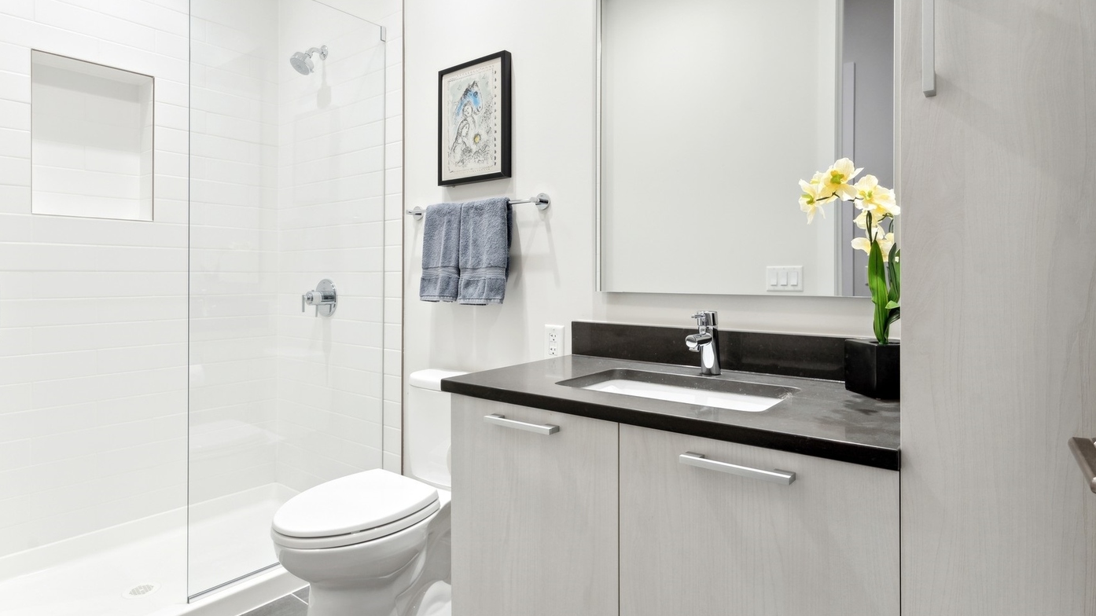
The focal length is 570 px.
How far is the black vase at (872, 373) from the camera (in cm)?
114.5
